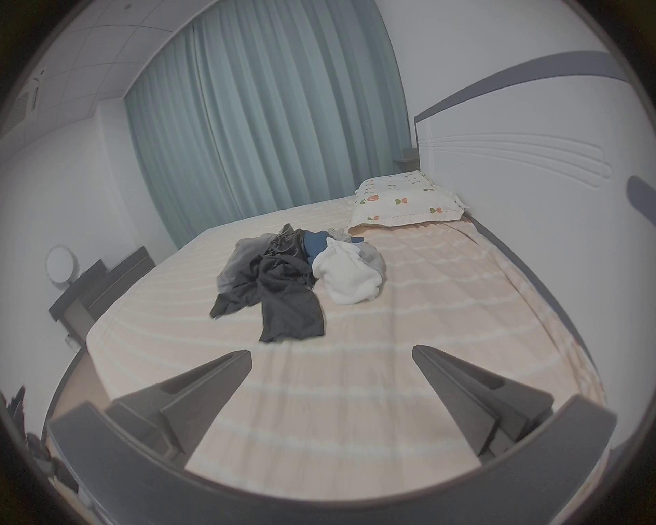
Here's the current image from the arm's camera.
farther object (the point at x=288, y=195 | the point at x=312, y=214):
point at x=288, y=195
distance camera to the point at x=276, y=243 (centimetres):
53.5
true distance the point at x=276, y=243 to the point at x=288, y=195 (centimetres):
117.8
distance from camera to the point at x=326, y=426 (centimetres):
18.4
